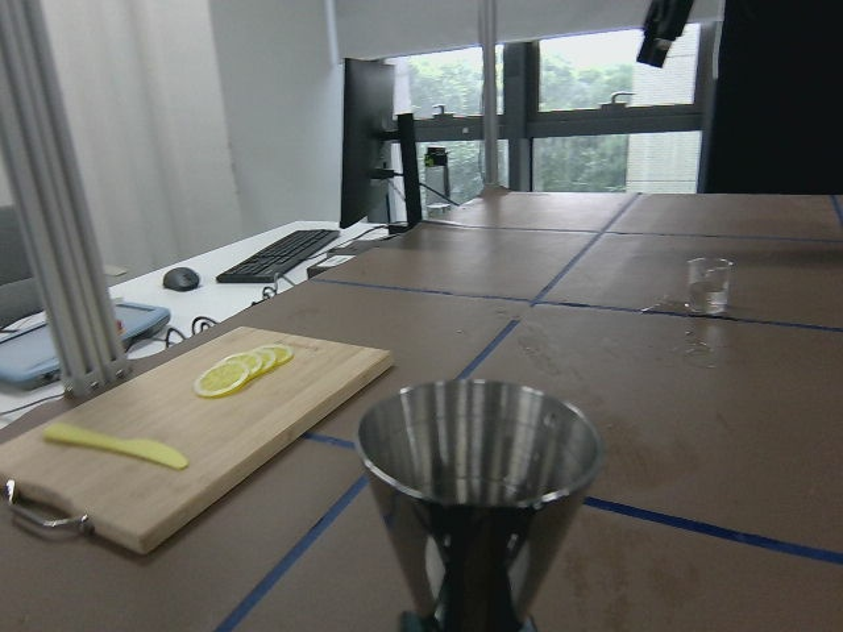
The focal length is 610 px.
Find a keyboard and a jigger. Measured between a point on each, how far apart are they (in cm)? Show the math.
Keyboard: pixel (282, 256), depth ~ 153.3 cm
Jigger: pixel (495, 510), depth ~ 19.2 cm
Gap across the image ~ 43.2 cm
Depth gap = 153.3 - 19.2 = 134.1 cm
Straight-line distance = sqrt(gap across the image**2 + depth gap**2) = sqrt(43.2**2 + 134.1**2) = 140.9 cm
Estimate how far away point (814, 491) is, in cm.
43.9
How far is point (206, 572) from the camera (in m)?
0.417
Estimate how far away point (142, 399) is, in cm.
62.6
